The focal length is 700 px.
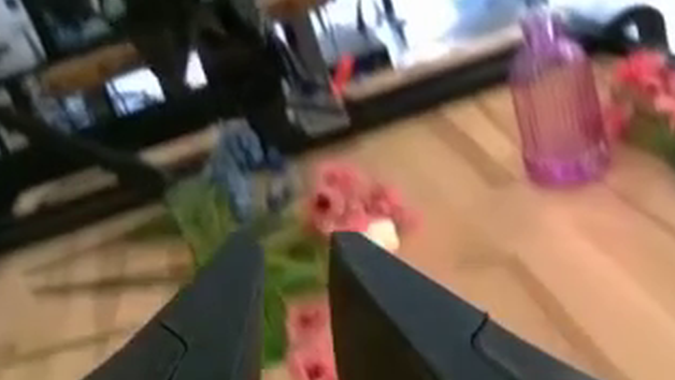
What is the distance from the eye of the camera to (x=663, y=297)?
0.428 metres

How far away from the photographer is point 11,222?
88.2 centimetres

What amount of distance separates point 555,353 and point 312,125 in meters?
0.484

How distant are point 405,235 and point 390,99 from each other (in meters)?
0.310

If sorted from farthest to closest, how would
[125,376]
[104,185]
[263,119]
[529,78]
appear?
[104,185], [263,119], [529,78], [125,376]

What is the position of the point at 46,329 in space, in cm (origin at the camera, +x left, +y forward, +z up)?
(28.2, 66.5, -13.6)

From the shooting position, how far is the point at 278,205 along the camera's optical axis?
2.149ft

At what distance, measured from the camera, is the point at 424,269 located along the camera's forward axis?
52.9 centimetres

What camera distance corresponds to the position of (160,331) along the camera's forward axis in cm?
7.3

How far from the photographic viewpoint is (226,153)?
2.324 feet

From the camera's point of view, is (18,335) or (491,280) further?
(18,335)

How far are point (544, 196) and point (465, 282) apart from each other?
0.116 m

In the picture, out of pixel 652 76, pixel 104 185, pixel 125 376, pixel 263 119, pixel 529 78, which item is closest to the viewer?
pixel 125 376

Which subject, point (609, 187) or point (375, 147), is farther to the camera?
point (375, 147)

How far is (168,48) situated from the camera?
0.530 metres

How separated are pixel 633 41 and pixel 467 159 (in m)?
0.294

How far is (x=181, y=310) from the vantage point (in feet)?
0.257

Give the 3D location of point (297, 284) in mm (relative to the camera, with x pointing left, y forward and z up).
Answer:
(31, 531, -70)

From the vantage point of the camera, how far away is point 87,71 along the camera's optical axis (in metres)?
1.973

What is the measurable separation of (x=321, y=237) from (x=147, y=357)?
1.666 ft

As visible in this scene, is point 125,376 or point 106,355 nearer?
point 125,376

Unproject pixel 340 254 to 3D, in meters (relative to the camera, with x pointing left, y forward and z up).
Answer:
(0.000, 0.099, -0.009)

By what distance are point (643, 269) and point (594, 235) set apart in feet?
0.160
